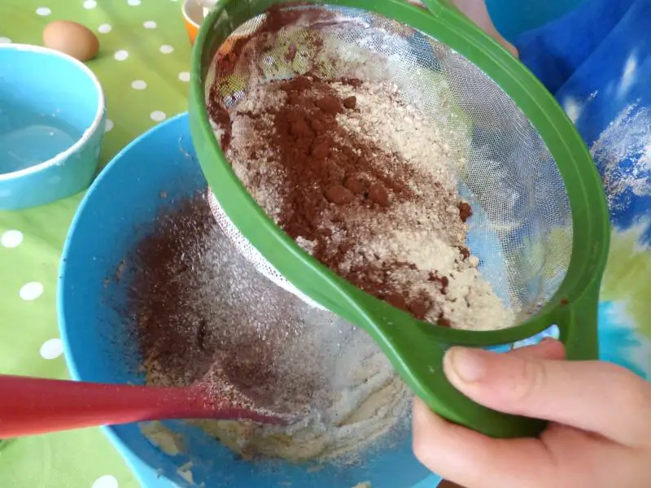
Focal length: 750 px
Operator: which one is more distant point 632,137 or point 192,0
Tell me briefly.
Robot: point 192,0
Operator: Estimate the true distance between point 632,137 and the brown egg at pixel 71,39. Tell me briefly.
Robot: Around 51.0 centimetres.
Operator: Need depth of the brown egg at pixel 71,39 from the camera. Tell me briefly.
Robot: It's about 70.6 centimetres away.
